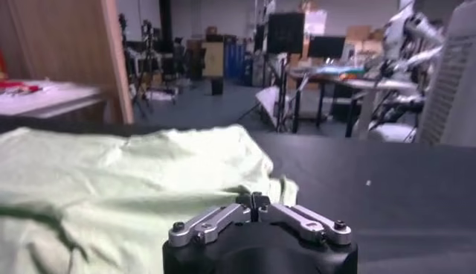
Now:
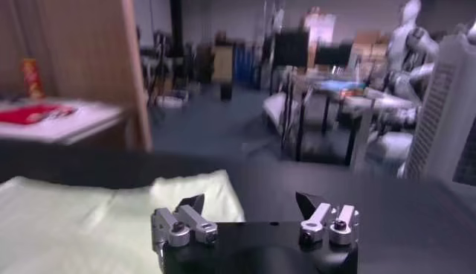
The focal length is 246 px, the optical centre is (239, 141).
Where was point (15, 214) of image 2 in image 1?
out of view
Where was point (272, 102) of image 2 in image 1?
[265, 94]
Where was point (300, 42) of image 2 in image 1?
[295, 24]
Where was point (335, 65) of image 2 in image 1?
[329, 57]
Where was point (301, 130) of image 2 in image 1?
[296, 122]
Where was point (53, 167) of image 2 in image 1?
out of view
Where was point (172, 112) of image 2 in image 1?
[161, 106]
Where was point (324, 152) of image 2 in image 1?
hidden
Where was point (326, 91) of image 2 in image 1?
[323, 77]
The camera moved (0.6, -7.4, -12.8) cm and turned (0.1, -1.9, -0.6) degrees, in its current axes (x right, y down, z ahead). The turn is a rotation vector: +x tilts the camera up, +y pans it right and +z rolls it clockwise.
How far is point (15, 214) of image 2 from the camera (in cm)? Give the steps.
Same point in image 1: out of view, so can't triangulate
Estimated depth ≈ 44.6 cm
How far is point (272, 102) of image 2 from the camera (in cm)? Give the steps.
Same point in image 1: (265, 94)
Lens distortion: small
Corrected for the turn = (265, 94) rotated by (-0.1, 1.9, 0.6) degrees = (274, 95)
Disparity in y = 95 - 102 = -7 px, too small to triangulate
Estimated depth ≈ 335.7 cm
